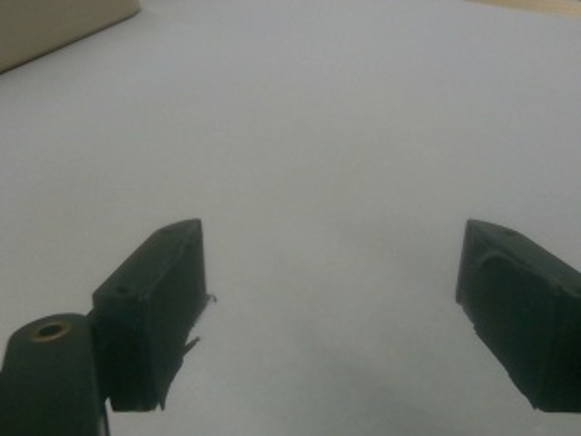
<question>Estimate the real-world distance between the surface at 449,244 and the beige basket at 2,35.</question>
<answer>40.8 cm.</answer>
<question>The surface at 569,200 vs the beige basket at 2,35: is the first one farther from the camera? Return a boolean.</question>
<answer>False</answer>
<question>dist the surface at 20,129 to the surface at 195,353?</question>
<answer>24.3 cm.</answer>
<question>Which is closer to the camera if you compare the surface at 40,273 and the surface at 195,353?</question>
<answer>The surface at 195,353.</answer>
